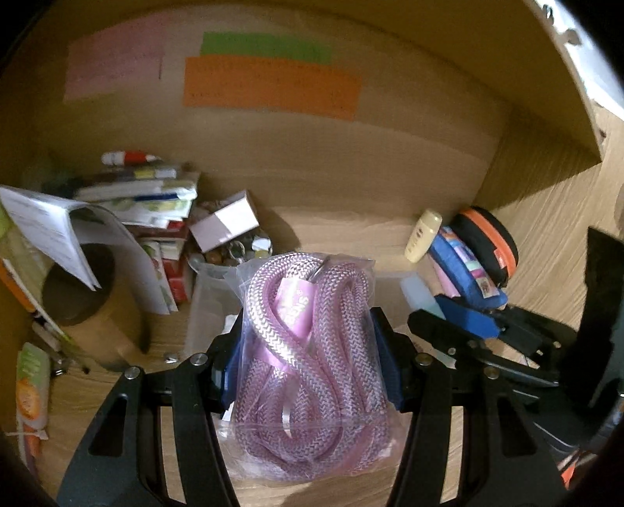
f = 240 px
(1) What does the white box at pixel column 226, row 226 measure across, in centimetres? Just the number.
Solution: 3.5
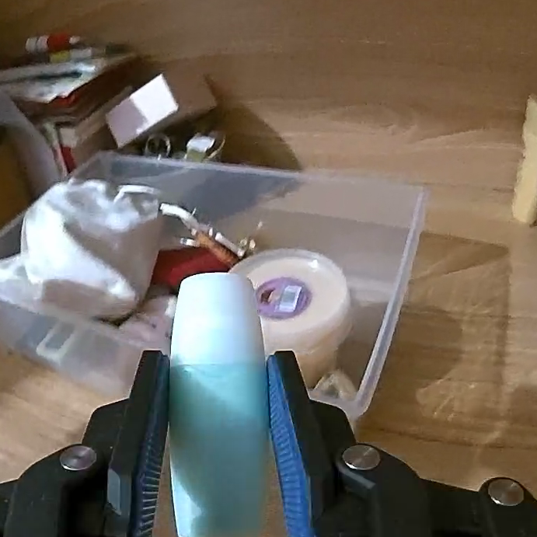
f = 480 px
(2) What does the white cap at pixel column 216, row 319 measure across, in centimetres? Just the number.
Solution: 2.2
